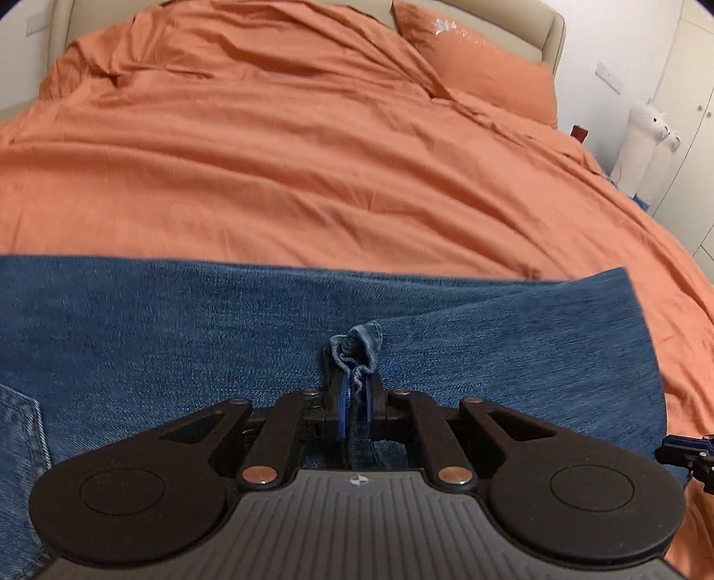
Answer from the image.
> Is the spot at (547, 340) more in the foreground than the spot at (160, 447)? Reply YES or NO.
NO.
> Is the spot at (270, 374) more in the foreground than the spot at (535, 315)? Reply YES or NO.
YES.
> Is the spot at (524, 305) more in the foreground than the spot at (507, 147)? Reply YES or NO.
YES.
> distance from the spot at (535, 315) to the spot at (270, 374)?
Around 6.5 inches.
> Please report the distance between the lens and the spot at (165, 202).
Around 8.5 inches.
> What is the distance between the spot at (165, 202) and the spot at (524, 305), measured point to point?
Around 10.5 inches.
